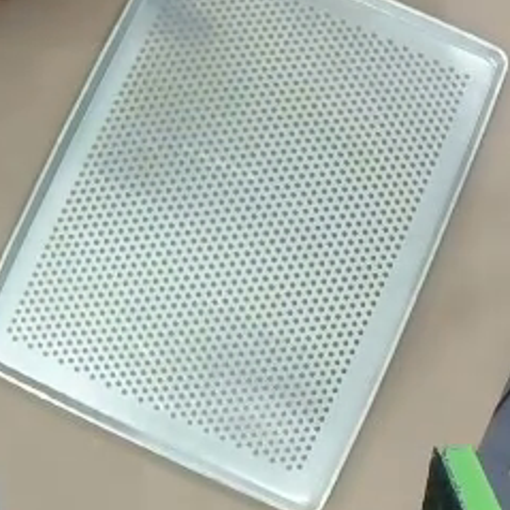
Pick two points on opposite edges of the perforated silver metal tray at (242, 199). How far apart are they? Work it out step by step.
Actual span ~ 30.8 cm
Opposite edges: (64, 130), (417, 292)
Span in pixels = sqrt((417 - 64)**2 + (292 - 130)**2) = 388 px
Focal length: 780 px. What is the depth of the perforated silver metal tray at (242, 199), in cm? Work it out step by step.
Distance from the camera = focal length * actual span / span in pixels = 780 * 30.8 / 388 = 61.9 cm
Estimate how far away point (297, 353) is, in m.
0.59
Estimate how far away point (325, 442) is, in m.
0.57
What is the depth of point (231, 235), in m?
0.60
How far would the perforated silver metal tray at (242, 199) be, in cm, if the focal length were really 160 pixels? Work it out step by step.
Distance from the camera = focal length * actual span / span in pixels = 160 * 30.8 / 388 = 12.7 cm
